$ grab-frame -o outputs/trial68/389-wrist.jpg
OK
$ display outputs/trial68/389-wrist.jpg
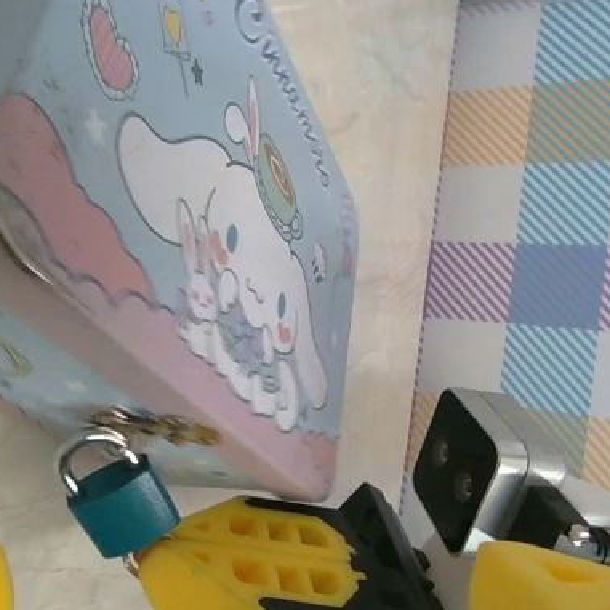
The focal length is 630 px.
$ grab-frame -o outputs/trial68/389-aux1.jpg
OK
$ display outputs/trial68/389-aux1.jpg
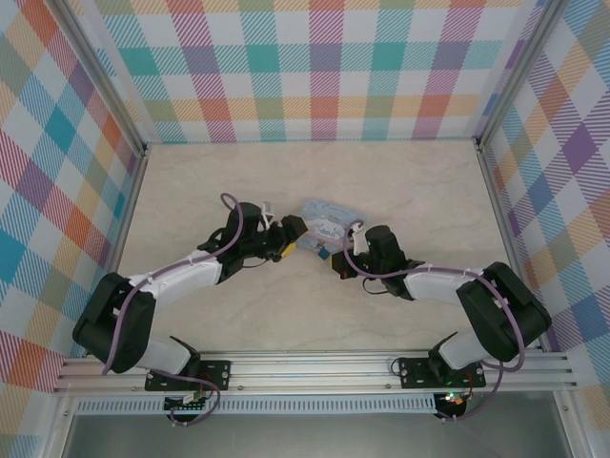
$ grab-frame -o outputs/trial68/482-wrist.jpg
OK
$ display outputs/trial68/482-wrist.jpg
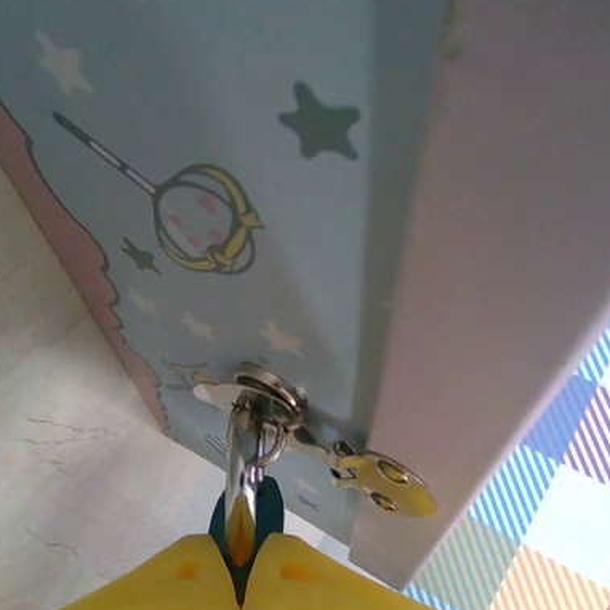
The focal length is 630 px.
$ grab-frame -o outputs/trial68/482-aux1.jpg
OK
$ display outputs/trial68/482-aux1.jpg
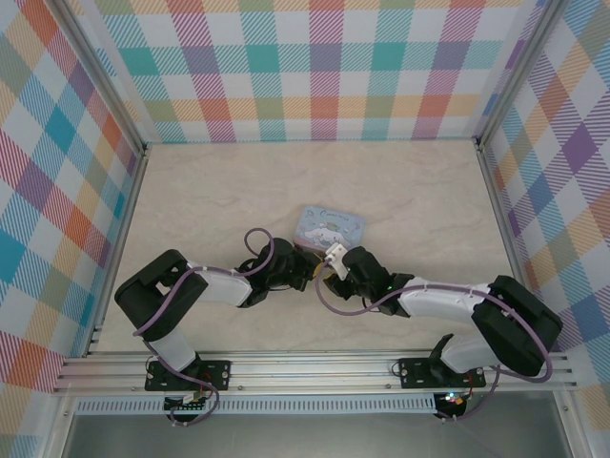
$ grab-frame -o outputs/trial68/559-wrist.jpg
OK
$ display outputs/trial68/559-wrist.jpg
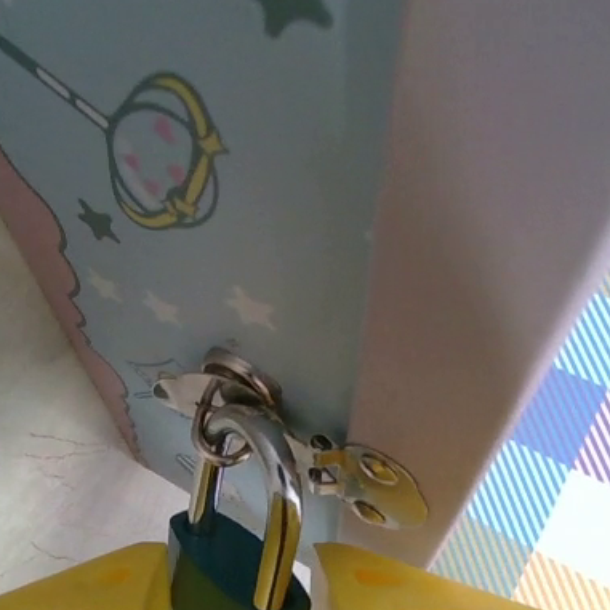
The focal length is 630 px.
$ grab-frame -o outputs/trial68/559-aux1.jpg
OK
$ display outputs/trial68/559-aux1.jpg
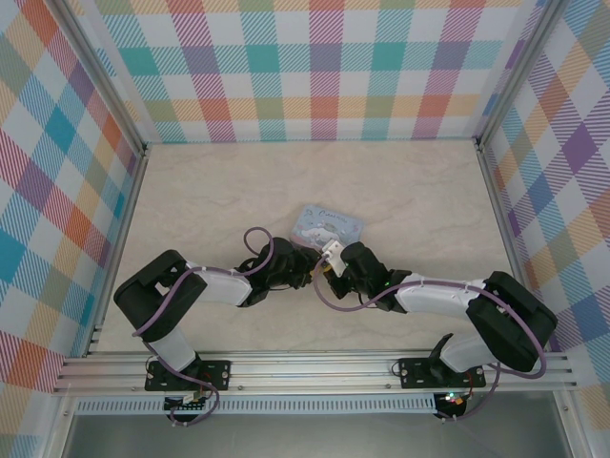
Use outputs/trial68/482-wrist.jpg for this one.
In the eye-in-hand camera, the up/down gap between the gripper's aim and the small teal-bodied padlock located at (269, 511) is 8 mm up.
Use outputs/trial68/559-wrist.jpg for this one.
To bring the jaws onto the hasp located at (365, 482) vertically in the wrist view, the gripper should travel 10 mm up.
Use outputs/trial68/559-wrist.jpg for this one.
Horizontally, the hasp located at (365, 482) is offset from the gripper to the right.
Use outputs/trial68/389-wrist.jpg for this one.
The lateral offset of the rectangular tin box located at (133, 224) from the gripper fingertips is 22 mm left.
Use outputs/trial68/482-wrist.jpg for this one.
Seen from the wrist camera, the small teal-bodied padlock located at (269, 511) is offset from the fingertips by 4 mm right.
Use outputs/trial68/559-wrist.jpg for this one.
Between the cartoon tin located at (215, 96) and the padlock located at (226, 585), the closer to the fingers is the padlock.
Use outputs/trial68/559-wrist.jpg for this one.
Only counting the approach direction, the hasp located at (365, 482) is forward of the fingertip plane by 9 mm.
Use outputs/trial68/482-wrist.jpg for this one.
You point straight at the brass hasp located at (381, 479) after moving 22 mm right and 9 mm up.
